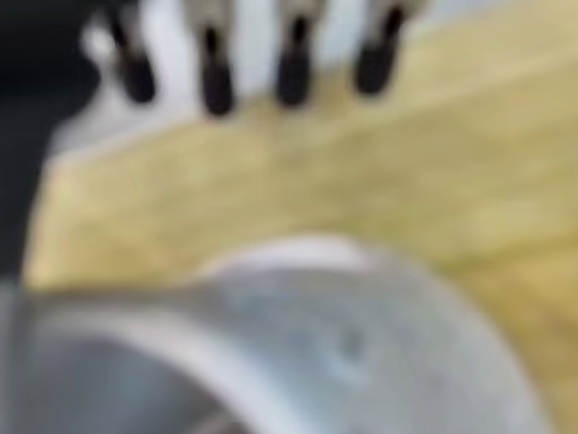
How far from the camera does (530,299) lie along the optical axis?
0.641 ft

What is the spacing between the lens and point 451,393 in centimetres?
12.7

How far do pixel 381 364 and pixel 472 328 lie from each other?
2.15 inches

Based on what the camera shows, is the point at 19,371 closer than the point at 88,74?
No

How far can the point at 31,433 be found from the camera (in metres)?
0.130

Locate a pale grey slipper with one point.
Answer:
[338, 381]

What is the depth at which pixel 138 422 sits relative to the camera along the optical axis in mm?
158

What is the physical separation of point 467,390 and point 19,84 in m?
0.118

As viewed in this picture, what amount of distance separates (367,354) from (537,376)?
0.367ft

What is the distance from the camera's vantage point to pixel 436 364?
0.130 meters

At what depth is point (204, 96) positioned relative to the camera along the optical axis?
0.129 meters

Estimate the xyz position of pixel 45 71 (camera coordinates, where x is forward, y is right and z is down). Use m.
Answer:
(0.061, -0.028, -0.017)

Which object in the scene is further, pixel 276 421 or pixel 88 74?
pixel 276 421

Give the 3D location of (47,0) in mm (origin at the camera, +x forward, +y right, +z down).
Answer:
(55, -25, -23)

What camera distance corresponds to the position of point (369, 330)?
12.3 centimetres

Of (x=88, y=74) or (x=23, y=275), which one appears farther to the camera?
(x=23, y=275)

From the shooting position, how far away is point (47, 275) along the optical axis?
22.9 centimetres
